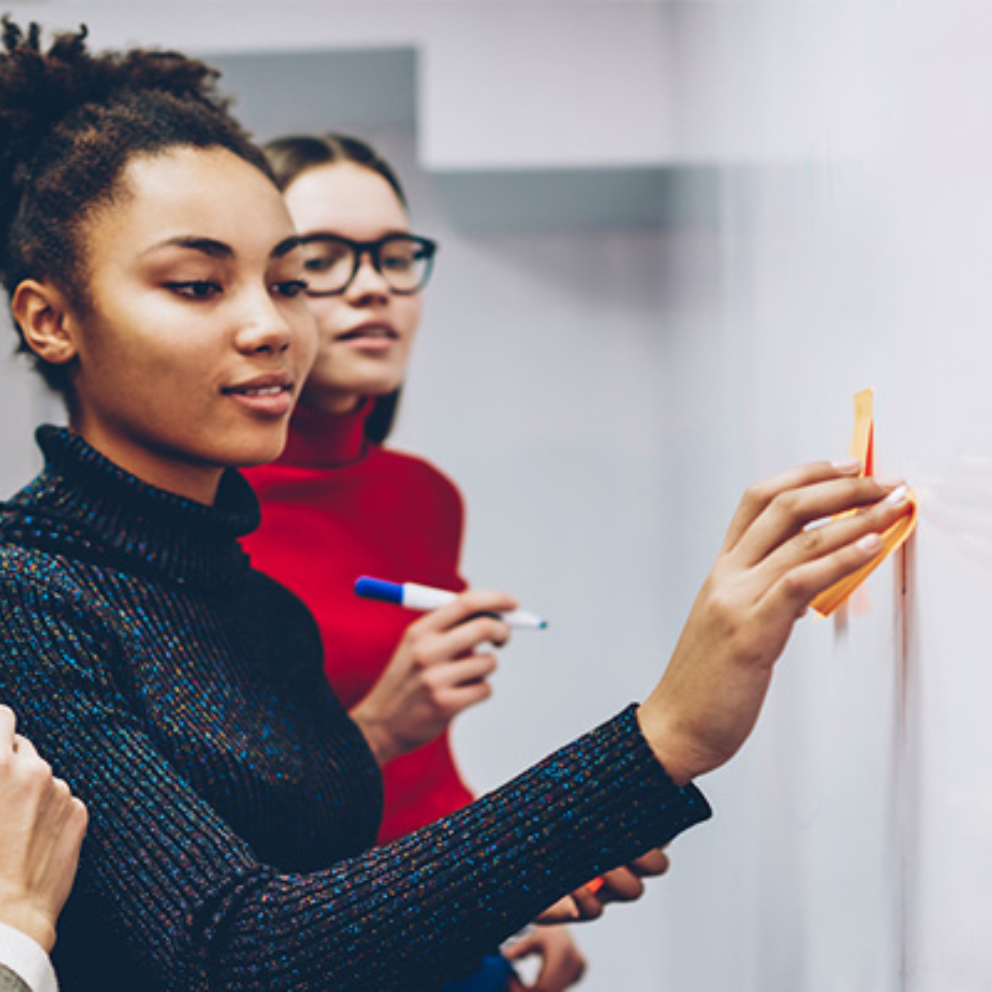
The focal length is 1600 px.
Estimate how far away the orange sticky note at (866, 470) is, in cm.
93.1
